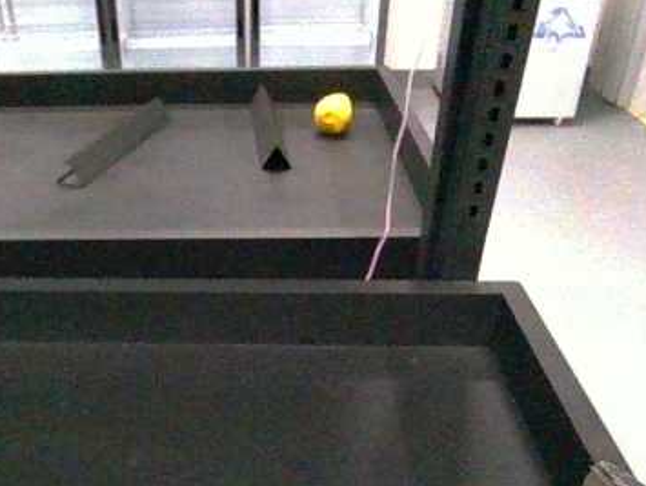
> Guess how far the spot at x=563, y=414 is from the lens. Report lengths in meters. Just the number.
0.65
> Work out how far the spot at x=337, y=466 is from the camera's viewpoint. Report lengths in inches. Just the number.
25
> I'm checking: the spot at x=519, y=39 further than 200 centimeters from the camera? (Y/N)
N
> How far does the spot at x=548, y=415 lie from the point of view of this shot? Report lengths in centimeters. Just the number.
68
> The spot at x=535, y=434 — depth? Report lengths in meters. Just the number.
0.70
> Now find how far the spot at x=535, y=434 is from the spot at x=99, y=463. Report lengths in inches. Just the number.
16
